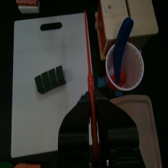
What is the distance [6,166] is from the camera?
0.318m

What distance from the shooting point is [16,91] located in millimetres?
384

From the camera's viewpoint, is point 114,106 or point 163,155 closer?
point 114,106

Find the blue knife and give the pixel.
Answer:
(122, 45)

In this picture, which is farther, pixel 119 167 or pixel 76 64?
pixel 76 64

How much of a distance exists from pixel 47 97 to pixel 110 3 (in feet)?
0.964

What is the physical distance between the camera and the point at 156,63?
42.0cm

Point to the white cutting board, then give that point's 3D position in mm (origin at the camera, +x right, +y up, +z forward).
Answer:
(44, 115), at (-128, -76, 367)

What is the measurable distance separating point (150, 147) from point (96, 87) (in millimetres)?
222

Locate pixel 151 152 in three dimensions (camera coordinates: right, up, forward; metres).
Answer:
(0.209, -0.159, 0.343)

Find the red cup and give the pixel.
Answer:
[123, 67]

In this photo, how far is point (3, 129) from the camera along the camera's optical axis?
35.1cm

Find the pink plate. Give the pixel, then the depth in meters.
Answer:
(137, 111), 0.370 meters

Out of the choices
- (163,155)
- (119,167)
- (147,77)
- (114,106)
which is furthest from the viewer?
(147,77)

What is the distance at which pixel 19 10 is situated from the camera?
0.475m

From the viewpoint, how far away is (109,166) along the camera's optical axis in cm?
7.6

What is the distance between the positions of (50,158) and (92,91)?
0.910 feet

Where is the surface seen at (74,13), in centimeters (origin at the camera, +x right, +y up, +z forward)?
(-4.0, 21.5, 46.0)

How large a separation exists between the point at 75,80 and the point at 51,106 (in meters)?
0.103

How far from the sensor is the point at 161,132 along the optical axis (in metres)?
0.356

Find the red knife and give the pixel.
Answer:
[89, 71]

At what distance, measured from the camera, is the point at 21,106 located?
0.372 metres
